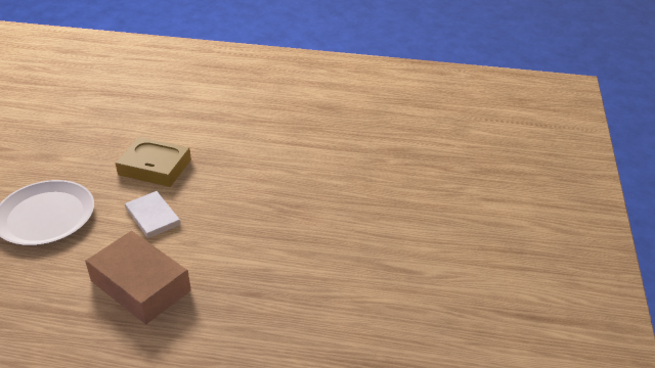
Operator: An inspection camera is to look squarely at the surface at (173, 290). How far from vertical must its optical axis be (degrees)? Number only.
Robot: 90
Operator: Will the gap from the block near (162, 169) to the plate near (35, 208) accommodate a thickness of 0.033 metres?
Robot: Yes.
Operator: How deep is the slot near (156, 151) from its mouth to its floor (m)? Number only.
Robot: 0.003
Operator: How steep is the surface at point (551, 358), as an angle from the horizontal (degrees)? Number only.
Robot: 0
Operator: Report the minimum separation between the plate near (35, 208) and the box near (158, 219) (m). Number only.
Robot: 0.040
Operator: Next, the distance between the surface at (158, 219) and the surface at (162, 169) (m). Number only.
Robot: 0.092
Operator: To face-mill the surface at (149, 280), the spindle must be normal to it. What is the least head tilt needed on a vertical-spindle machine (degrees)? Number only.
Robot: 0
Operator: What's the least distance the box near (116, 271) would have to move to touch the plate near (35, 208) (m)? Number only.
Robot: 0.079
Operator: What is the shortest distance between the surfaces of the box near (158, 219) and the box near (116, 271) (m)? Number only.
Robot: 0.025
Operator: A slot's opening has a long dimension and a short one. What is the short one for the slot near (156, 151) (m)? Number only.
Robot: 0.031
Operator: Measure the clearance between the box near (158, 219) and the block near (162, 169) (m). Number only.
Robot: 0.023
